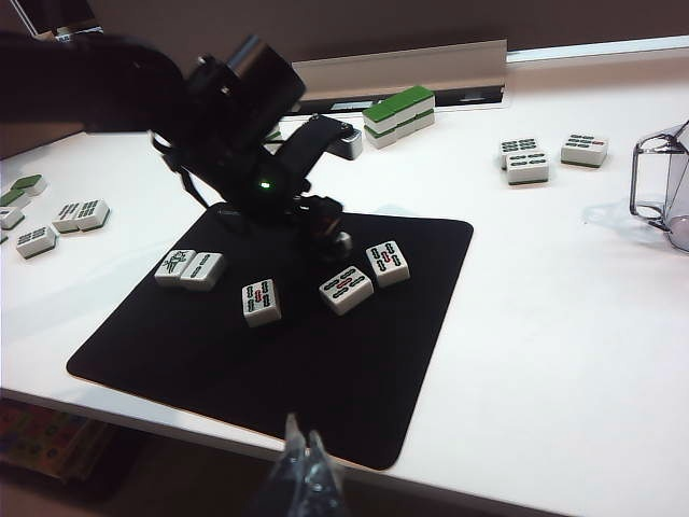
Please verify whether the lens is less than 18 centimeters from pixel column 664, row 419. no
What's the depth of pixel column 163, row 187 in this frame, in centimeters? 75.4 centimeters
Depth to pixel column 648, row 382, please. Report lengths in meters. 0.363 meters
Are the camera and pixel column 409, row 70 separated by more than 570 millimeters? yes
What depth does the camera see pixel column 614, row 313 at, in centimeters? 41.3 centimeters
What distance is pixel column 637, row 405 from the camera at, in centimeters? 35.3 centimeters
